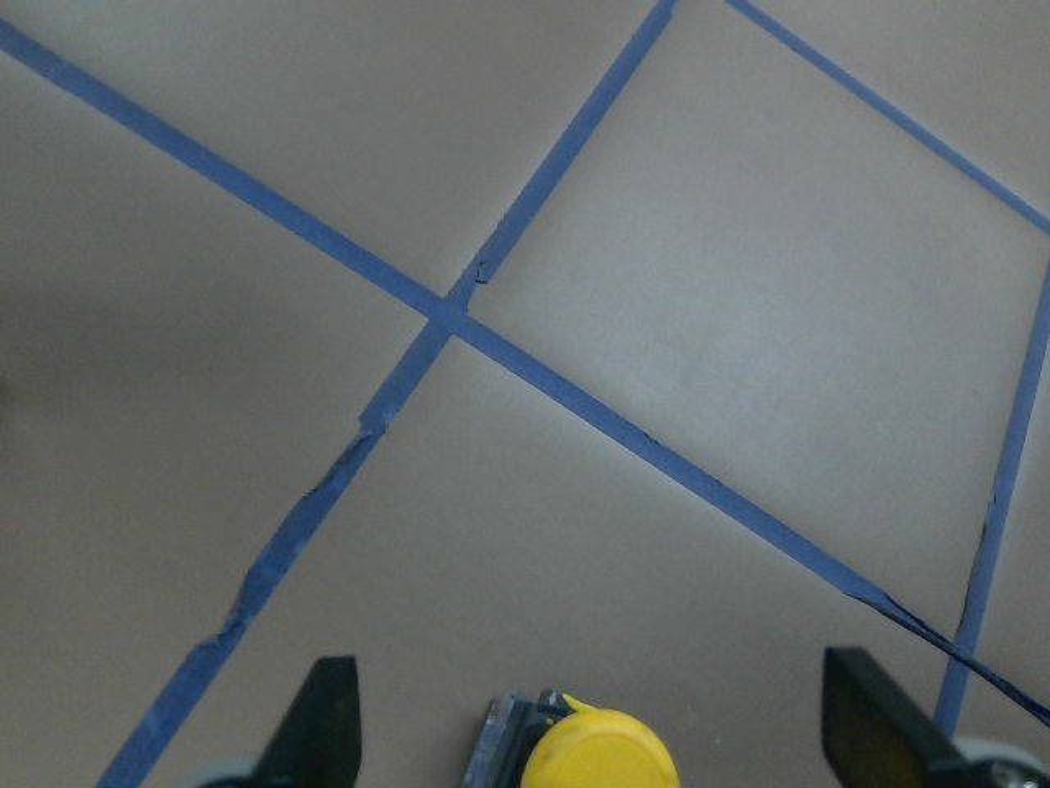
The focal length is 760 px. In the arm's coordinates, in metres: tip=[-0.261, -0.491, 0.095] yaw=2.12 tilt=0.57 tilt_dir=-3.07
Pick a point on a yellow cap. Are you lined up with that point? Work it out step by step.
Yellow cap: at (599, 747)
Going straight down, the gripper lands at: (484, 687)
Offset right in the image ≈ 0.022 m
Offset up in the image ≈ -0.017 m
Image right, in the arm's axes = (cos(yaw), sin(yaw)) = (cos(2.12), sin(2.12)) = (-0.522, 0.853)
Image up, in the arm's axes = (-sin(yaw), cos(yaw)) = (-0.853, -0.522)
Move = offset right × image right + offset up × image up = 0.022 × (-0.522, 0.853) + (-0.017) × (-0.853, -0.522) = (0.003, 0.028) m
Goal = tip + move = (-0.261, -0.491) + (0.003, 0.028) = (-0.258, -0.463) m
Distance to move = √(0.003² + 0.028²) = 0.028 m
Lined up (within 0.02 m)? 0.028 ≥ 0.02, so no
